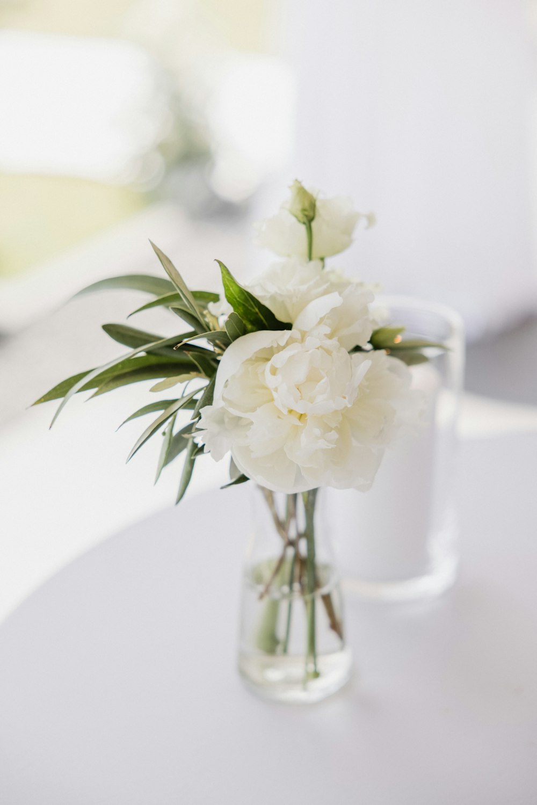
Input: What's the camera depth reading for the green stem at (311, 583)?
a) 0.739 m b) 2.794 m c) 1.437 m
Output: a) 0.739 m
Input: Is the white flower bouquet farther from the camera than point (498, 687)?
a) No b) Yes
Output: a) No
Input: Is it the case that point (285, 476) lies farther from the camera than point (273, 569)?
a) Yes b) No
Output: b) No
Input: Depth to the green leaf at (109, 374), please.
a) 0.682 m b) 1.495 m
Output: a) 0.682 m
